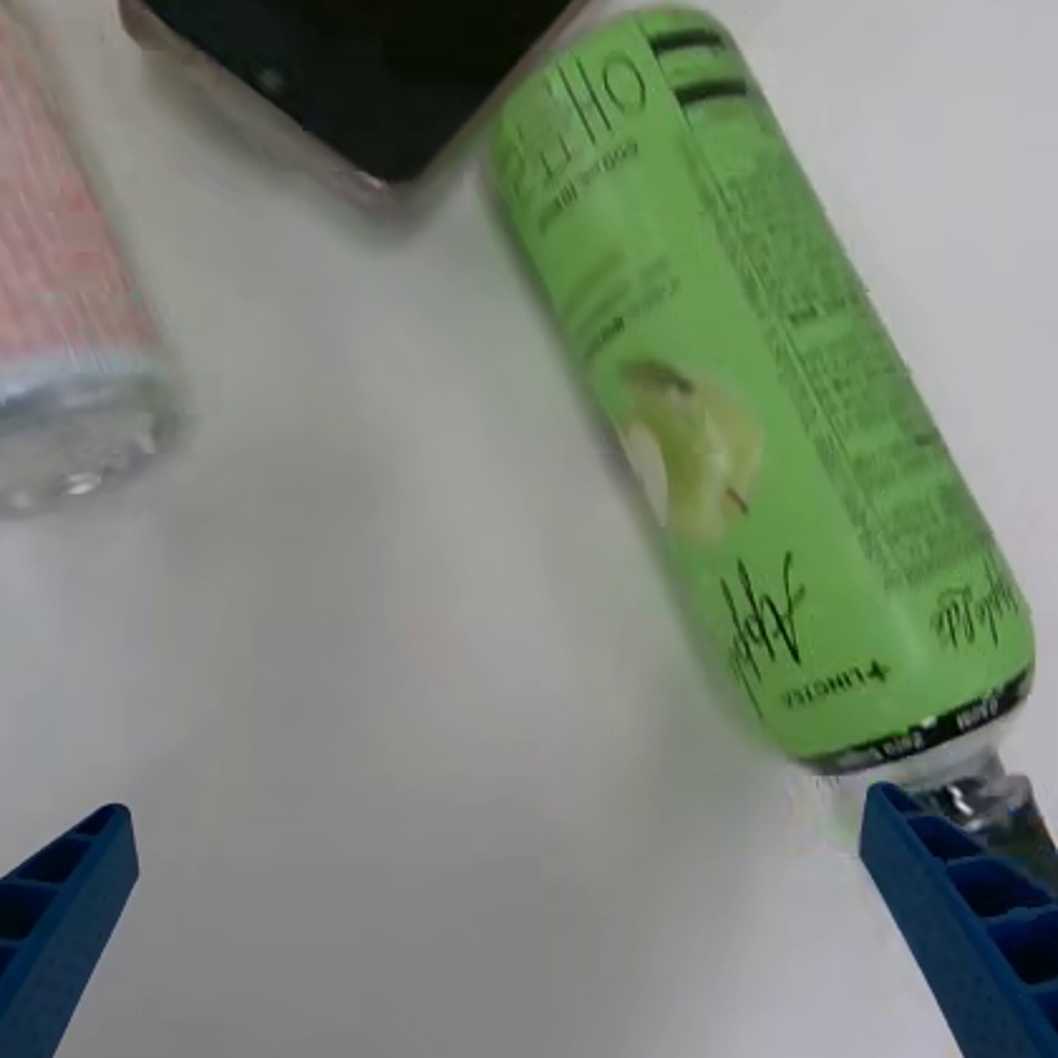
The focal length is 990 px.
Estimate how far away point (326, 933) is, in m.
0.20
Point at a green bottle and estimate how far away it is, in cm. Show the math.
Location: (794, 487)
Endpoints: (569, 48), (971, 827)
Apparent span = √((971 − 569)² + (827 − 48)²) = 877 px
Physical span ≈ 18.1 cm
Depth = focal length × physical span ÷ apparent span = 990 × 18.1 ÷ 877 = 20.4 cm
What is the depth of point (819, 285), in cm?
20.3
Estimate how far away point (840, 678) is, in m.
0.19
